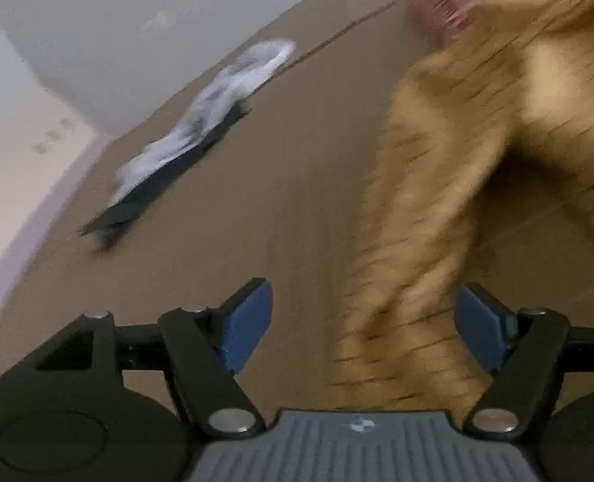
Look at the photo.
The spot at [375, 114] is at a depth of 18 inches.
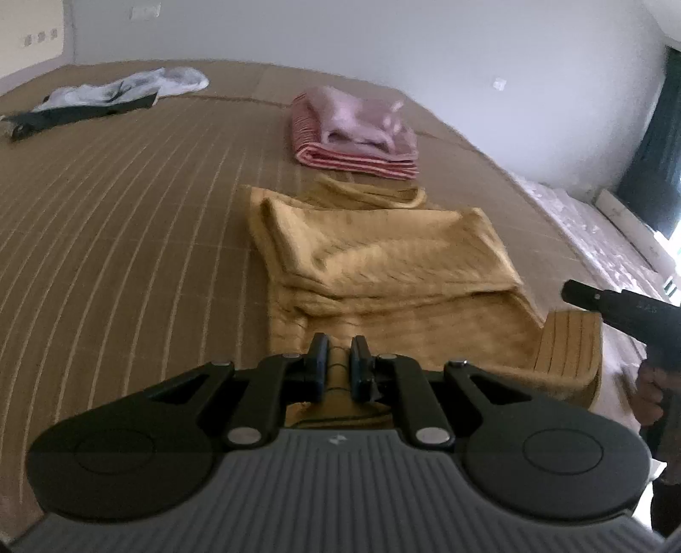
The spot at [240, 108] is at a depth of 26 inches.
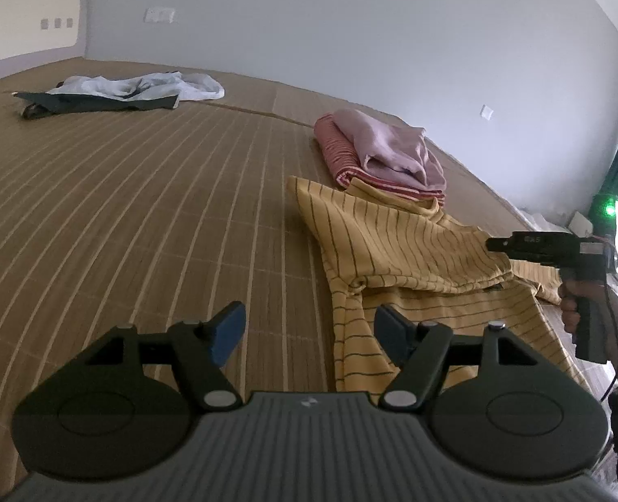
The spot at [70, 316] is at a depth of 7 inches.
